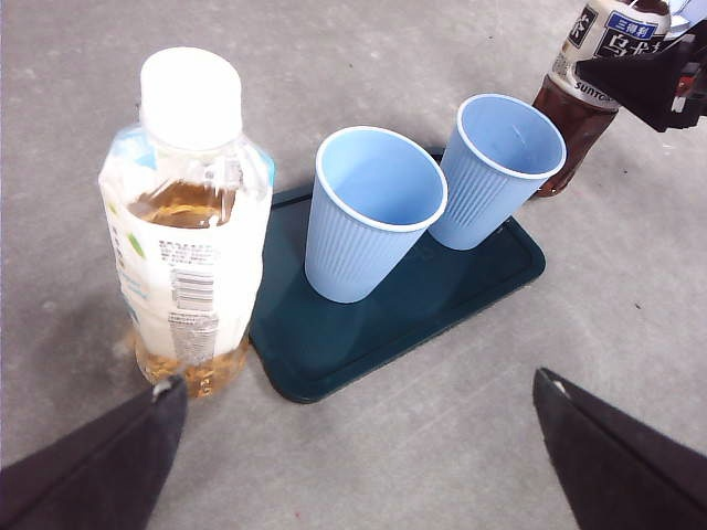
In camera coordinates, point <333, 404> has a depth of 331 mm.
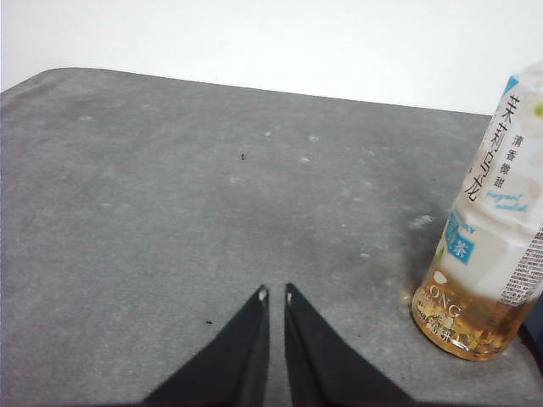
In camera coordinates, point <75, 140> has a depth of 445 mm.
